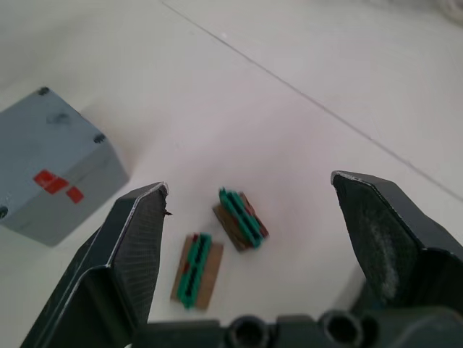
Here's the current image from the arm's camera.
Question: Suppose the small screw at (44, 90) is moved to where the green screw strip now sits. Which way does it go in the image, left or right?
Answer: right

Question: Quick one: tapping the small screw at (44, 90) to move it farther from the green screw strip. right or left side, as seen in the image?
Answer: right

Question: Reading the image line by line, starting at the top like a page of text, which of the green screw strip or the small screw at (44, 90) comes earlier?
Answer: the small screw

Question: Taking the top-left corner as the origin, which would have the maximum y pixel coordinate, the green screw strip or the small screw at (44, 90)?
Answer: the green screw strip

